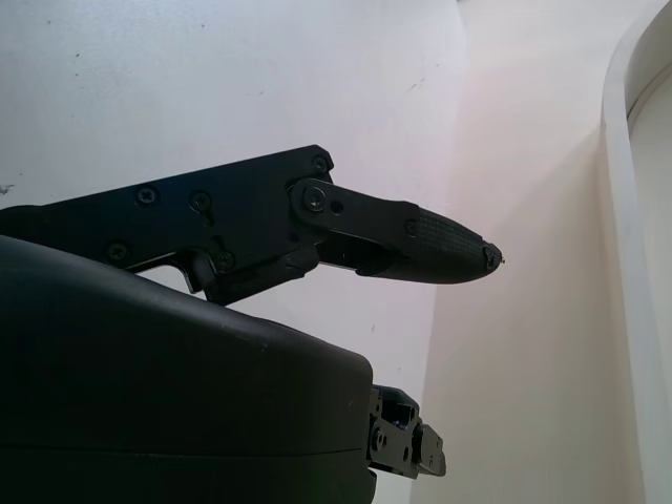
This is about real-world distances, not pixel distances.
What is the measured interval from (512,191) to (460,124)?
137mm

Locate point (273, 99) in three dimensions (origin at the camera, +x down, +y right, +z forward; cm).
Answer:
(-10.3, -4.8, 27.6)

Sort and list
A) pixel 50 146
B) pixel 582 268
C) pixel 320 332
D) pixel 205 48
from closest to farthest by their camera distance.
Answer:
pixel 50 146 < pixel 205 48 < pixel 320 332 < pixel 582 268

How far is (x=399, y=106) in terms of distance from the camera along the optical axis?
17.62 inches

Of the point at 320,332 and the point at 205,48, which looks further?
the point at 320,332

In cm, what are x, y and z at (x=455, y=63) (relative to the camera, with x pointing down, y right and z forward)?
(-28.1, 16.3, 60.8)

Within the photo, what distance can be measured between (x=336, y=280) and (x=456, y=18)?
48.4 centimetres

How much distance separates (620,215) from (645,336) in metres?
0.113

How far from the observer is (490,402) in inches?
18.68

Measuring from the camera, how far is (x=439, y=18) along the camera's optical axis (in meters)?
0.550

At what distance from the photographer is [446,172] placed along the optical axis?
1.898ft

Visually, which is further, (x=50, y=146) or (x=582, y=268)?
(x=582, y=268)

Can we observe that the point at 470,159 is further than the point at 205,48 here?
Yes

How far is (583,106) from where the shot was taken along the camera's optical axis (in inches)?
21.74

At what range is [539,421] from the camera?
1.476 feet

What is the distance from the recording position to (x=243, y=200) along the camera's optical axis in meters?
0.081

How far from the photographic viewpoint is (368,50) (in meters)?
0.388

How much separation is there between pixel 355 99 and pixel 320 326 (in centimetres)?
20.1

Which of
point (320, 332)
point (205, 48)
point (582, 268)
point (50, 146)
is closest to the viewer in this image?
point (50, 146)

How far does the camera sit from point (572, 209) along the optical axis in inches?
20.21

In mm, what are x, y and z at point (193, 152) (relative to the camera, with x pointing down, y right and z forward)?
(-54, -81, 221)

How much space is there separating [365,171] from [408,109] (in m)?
0.132

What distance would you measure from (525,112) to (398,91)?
0.240 m
